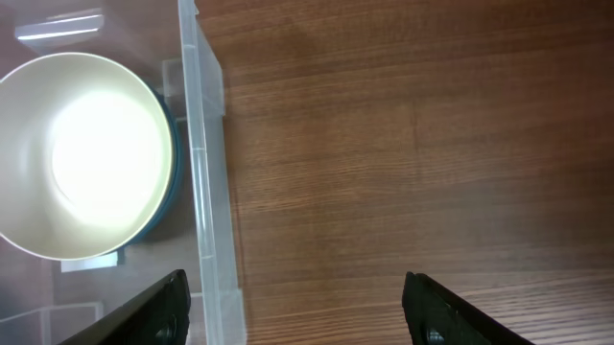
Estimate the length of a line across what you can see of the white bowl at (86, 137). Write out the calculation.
True size ≈ 19.6 cm
Opposite edges: (86, 54), (86, 257)
Apparent size = 257 − 54 = 203 px
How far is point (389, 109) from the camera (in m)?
0.36
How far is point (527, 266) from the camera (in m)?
0.34
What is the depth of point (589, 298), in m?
0.33
